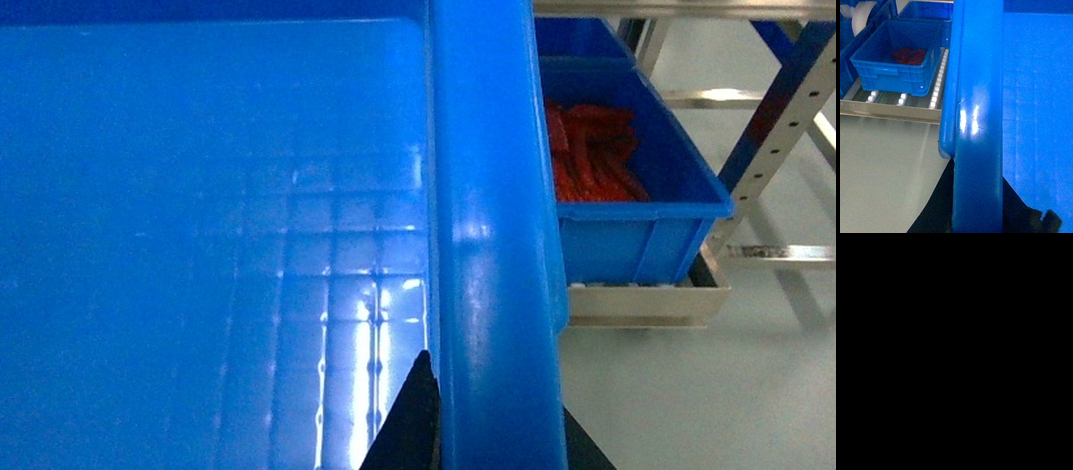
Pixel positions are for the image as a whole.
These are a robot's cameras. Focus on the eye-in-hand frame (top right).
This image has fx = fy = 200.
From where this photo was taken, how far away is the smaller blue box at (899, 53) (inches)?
Roughly 41.4 in from the viewpoint.
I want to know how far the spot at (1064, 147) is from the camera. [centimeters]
Maybe 21.9 cm.
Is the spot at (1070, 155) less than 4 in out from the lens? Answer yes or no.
no
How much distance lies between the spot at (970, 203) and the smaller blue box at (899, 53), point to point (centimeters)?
109.9 cm
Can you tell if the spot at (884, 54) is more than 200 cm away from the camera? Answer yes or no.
no
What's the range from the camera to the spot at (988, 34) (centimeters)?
The camera is 7.3 cm from the spot at (988, 34).
